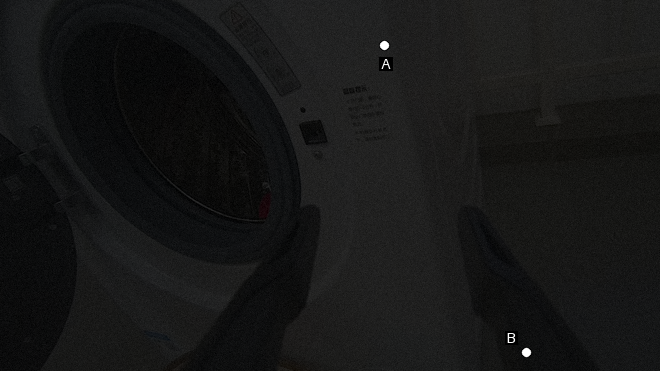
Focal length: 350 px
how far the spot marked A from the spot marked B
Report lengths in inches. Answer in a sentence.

My estimate is 8.0 in.

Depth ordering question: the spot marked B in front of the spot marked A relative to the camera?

yep

